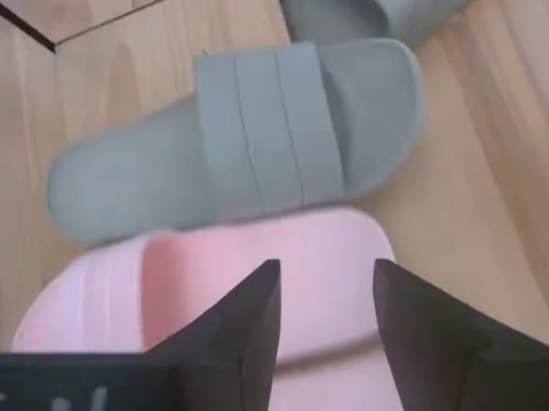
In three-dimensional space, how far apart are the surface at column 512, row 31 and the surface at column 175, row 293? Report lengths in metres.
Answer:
0.314 metres
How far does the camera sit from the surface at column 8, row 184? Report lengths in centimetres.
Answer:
37.9 centimetres
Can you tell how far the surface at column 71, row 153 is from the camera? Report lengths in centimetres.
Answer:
26.8 centimetres
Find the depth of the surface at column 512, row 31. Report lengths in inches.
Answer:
10.9 inches
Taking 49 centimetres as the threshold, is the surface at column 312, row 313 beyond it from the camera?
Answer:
no
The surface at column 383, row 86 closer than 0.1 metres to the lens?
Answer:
no
